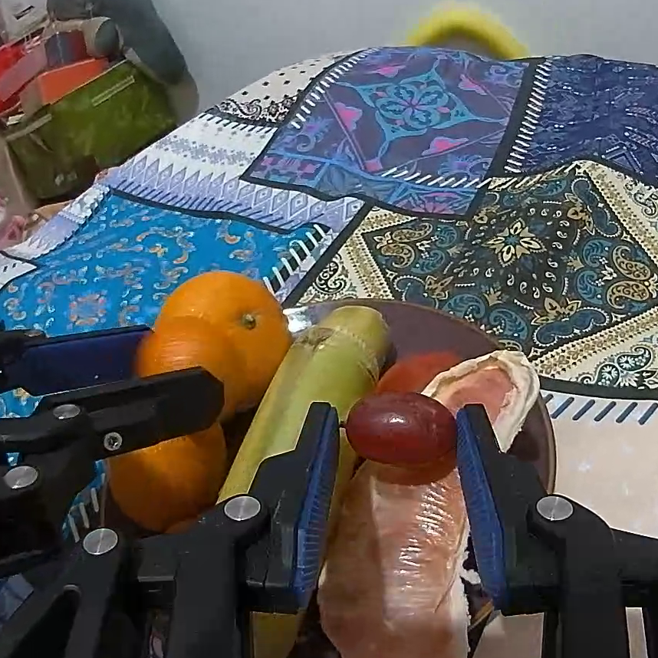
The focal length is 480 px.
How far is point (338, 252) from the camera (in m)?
0.31
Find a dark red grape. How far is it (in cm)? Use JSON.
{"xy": [399, 427], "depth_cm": 11.5}
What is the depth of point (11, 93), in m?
1.00
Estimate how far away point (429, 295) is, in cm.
27.1
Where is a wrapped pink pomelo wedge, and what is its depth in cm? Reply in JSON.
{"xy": [406, 551], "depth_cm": 11.5}
